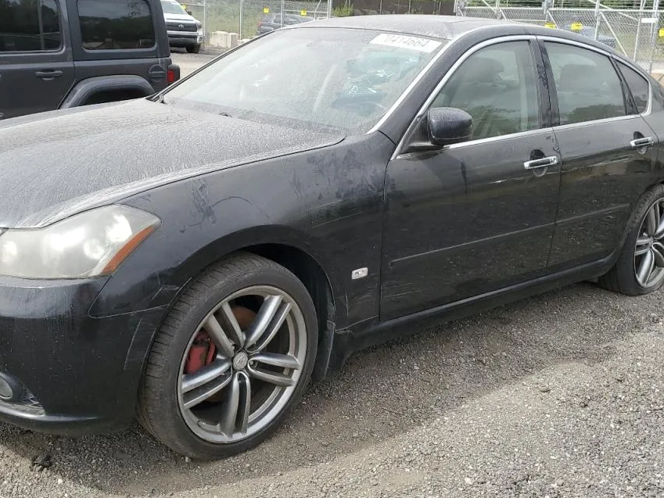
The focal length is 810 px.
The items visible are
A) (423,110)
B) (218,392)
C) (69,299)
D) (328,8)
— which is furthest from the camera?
(328,8)

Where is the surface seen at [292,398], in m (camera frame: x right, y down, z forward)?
(-0.16, 0.59, 3.23)

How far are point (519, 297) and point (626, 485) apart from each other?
1.36 m

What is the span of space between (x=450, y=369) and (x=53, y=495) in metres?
1.97

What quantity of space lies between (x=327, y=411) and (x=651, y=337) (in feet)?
6.82

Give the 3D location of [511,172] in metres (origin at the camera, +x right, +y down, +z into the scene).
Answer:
(0.86, -0.37, 3.90)

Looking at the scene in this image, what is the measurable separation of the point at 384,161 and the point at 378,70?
61 centimetres

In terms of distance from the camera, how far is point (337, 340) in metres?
3.36

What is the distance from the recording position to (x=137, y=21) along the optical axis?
7500 mm

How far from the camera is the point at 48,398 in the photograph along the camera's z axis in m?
2.63

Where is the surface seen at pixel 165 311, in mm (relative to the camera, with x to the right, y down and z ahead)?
(-563, 211, 2711)

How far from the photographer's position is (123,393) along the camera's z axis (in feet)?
8.87

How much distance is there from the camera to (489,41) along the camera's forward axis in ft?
13.1

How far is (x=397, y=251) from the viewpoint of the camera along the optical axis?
11.3 feet

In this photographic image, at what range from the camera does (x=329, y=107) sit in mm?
3665

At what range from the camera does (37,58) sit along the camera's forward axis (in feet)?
22.6

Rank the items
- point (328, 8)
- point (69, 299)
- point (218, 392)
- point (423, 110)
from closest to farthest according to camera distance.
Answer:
1. point (69, 299)
2. point (218, 392)
3. point (423, 110)
4. point (328, 8)

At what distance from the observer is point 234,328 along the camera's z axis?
2.95 meters

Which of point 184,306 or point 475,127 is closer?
point 184,306

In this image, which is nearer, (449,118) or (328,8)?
(449,118)

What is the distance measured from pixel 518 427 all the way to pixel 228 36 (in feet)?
93.0

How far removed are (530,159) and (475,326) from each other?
1032mm

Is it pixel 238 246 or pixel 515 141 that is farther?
pixel 515 141
